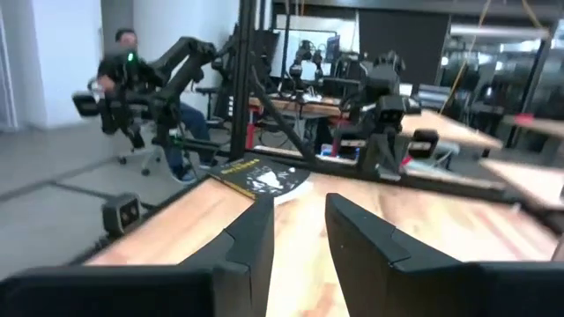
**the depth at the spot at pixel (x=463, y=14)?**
roughly 3.96 metres

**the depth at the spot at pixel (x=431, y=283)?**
roughly 0.05 metres

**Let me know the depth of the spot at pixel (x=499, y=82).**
roughly 4.05 metres

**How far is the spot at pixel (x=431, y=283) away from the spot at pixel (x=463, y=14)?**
roughly 5.08 metres

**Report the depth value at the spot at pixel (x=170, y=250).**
roughly 0.39 metres

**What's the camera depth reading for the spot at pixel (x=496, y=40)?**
roughly 3.95 metres

